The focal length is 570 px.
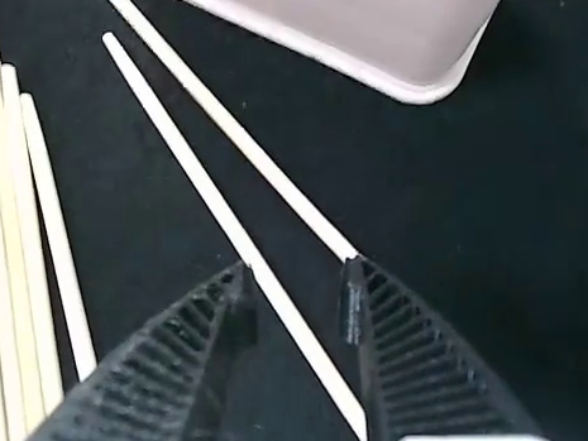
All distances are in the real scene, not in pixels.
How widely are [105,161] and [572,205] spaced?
16.6cm

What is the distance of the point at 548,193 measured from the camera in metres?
0.202

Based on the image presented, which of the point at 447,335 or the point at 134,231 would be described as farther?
the point at 134,231

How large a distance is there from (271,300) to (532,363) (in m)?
0.089

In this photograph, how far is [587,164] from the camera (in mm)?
205

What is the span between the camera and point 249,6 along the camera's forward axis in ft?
0.696

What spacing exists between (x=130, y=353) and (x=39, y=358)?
0.324 ft

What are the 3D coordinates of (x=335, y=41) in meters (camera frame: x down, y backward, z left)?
(-0.066, -0.208, -0.015)

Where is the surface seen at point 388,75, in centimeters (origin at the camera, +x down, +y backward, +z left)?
(-5.4, -21.0, -3.5)

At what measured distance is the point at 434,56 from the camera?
0.191 m

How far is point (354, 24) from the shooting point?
0.194m

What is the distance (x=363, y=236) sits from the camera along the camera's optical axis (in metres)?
0.197

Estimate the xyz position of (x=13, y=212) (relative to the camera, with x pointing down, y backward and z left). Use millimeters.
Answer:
(-3, -198, 95)

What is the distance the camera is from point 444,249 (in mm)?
197

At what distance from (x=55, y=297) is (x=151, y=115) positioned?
70 mm

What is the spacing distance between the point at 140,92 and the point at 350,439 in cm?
13.9

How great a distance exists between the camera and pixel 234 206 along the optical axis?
199 mm

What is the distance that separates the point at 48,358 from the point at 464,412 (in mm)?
141

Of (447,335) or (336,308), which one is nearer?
(447,335)

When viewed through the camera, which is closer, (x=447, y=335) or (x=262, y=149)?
(x=447, y=335)

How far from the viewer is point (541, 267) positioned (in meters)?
0.196
